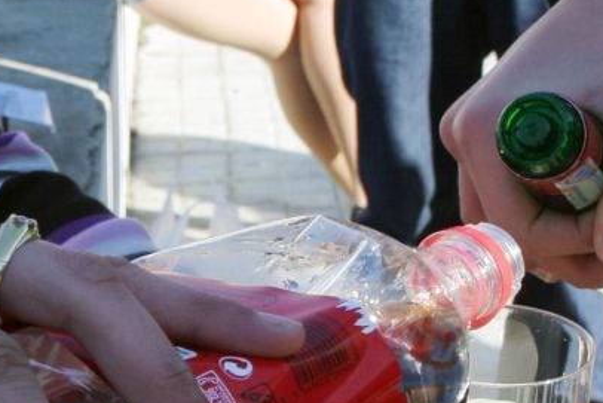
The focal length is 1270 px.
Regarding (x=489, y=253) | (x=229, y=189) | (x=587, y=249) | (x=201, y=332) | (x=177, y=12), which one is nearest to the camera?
(x=201, y=332)

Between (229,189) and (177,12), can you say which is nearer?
(177,12)

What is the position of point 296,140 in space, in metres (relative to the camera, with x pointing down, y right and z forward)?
(-0.23, -0.02, 4.90)

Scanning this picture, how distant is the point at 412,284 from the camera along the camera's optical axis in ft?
3.05

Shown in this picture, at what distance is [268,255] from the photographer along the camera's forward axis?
0.99m

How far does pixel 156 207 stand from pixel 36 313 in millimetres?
3583

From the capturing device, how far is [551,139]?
0.99 m

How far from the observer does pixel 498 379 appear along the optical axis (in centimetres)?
89

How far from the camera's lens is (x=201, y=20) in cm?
358

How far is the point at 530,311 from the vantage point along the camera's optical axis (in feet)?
2.95

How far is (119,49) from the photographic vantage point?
373 centimetres

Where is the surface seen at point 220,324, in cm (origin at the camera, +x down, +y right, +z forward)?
(6, -4, 67)

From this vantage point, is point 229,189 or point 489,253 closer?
point 489,253

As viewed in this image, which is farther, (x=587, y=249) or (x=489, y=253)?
(x=587, y=249)

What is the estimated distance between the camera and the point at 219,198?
6.82 feet

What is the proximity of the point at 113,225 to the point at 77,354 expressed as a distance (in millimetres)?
462

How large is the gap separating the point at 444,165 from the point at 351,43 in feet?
1.13

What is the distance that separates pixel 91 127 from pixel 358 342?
6.05ft

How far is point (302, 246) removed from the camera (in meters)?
1.00

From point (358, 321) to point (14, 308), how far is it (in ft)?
0.62

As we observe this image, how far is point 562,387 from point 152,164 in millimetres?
3930

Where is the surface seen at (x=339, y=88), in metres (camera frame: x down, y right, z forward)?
(-0.33, 0.11, 3.72)

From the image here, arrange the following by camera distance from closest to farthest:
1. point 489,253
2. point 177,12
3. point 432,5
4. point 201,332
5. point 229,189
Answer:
point 201,332, point 489,253, point 432,5, point 177,12, point 229,189
